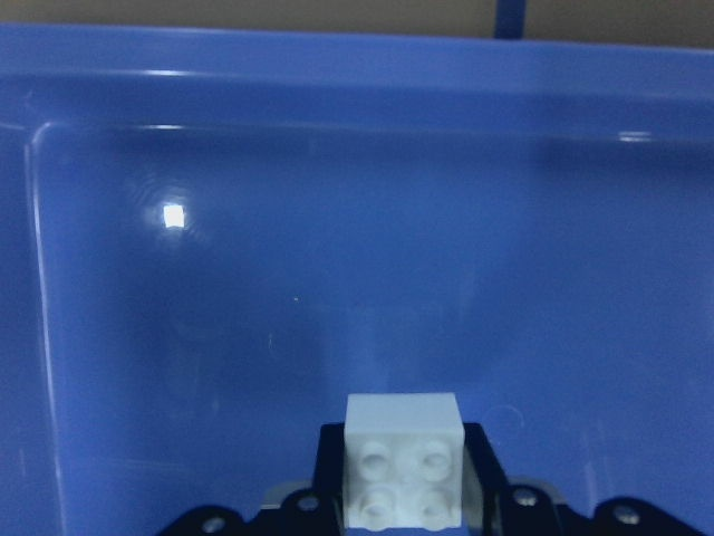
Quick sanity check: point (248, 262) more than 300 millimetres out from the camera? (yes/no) No.
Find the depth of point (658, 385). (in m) It's about 0.201 metres away.
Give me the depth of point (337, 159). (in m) About 0.181 metres from the camera.
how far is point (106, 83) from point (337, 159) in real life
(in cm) Somewhere around 7.4 centimetres.
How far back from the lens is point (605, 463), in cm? Point (605, 463) sits about 20.7 centimetres away.
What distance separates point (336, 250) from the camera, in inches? 7.4 inches or so.
